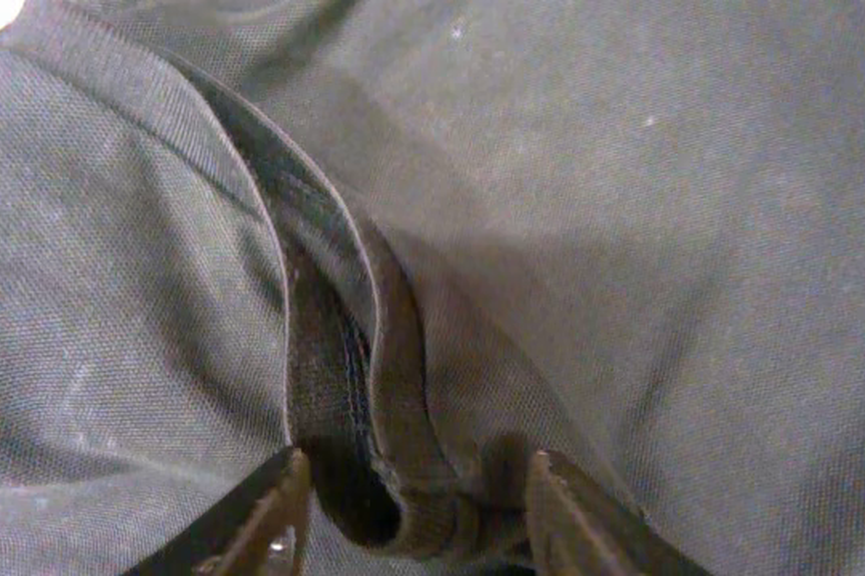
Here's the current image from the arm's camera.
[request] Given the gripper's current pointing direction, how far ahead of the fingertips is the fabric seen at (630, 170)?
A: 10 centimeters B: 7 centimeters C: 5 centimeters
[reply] B
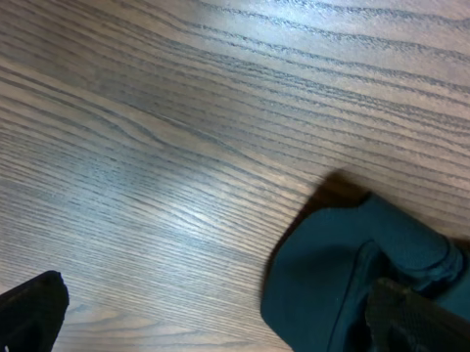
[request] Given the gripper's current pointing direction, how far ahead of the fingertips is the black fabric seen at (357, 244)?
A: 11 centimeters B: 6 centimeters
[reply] A
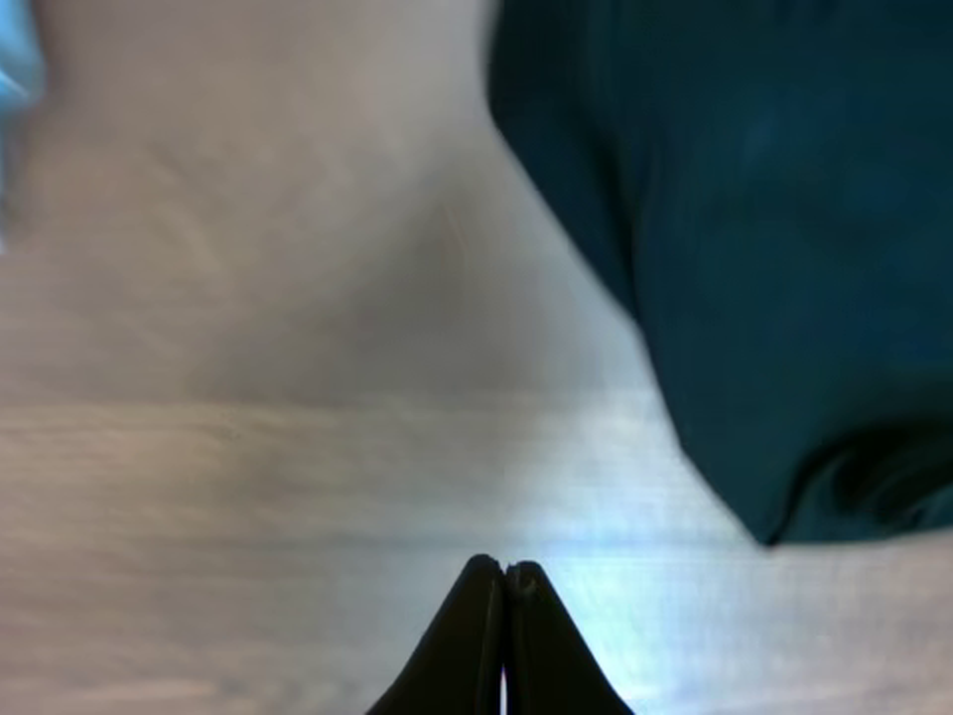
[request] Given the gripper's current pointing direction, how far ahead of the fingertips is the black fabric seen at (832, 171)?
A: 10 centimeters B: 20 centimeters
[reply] B
